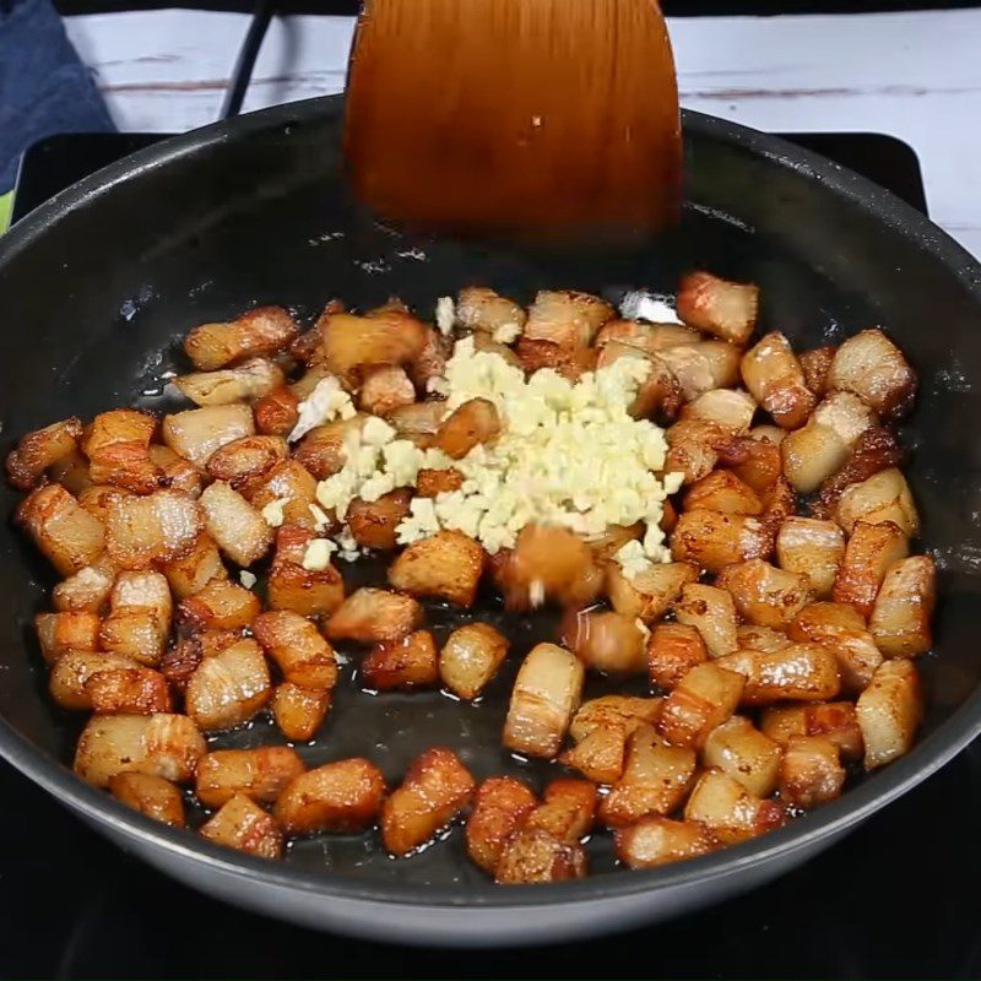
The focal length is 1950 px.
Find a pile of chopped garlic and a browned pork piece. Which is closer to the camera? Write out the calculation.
Pile of chopped garlic: at (525, 462), depth ≈ 56.8 cm
Browned pork piece: at (426, 801), depth ≈ 50.5 cm
Compare the depths: 50.5 < 56.8
Answer: browned pork piece
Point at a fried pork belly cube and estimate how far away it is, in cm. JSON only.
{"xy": [785, 673], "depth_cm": 52.6}
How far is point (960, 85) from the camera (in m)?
0.75
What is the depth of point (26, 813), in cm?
51.7
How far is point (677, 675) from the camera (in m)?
0.53
